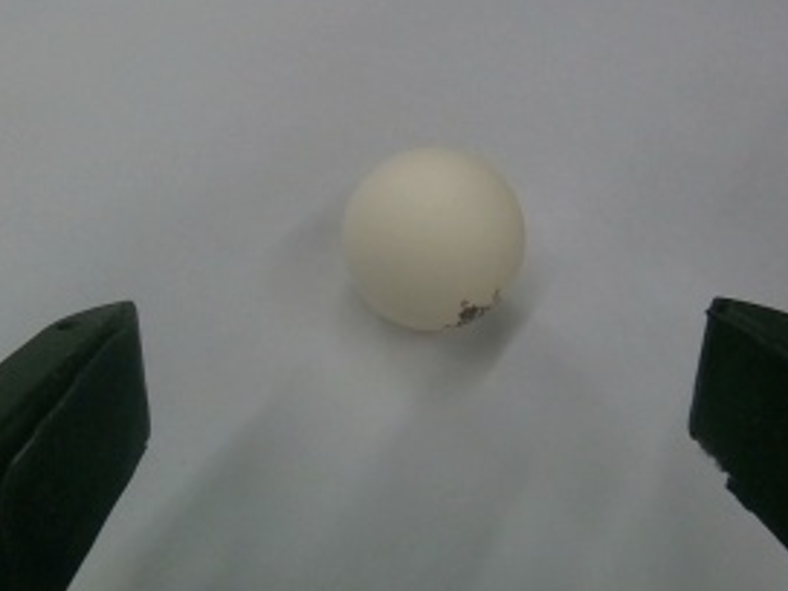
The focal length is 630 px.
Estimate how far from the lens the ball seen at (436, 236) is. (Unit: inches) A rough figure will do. about 5 in
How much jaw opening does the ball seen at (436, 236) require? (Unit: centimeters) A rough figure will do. about 4 cm
